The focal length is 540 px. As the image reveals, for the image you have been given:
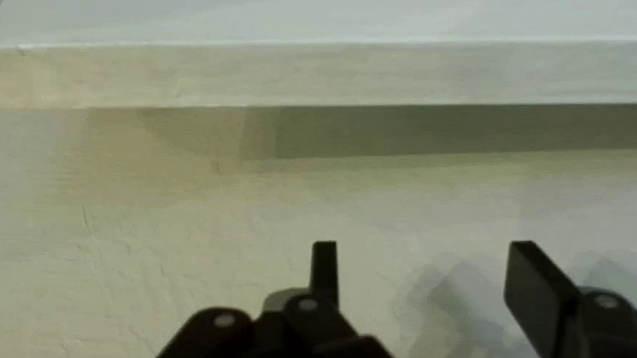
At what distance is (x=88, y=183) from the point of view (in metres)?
0.280

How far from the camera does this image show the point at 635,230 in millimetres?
225

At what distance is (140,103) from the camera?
18.7cm

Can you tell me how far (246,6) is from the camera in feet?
0.606

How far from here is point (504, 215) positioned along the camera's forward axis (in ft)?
0.780

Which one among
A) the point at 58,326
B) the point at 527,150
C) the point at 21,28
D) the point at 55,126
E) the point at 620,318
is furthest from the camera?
the point at 55,126

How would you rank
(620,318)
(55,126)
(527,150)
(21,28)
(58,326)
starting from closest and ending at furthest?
(620,318), (21,28), (58,326), (527,150), (55,126)

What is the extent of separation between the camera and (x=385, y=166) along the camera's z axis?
0.266m

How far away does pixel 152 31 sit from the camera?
0.177m

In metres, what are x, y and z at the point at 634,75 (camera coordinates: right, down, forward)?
(0.103, -0.034, 0.174)

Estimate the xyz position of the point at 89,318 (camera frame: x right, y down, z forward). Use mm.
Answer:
(-95, 59, 224)

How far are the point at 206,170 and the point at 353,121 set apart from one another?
0.082 m

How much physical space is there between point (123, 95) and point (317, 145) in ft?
0.385

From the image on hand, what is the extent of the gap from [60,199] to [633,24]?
0.260 m

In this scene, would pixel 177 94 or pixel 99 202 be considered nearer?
pixel 177 94

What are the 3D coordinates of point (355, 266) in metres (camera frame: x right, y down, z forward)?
(0.016, 0.037, 0.227)

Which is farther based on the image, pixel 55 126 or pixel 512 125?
pixel 55 126

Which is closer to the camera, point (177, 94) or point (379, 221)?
point (177, 94)

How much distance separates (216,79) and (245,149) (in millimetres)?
108

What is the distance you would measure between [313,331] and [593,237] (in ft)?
0.536

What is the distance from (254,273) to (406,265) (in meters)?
0.065

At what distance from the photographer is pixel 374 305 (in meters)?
0.213

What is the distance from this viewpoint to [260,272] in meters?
0.231
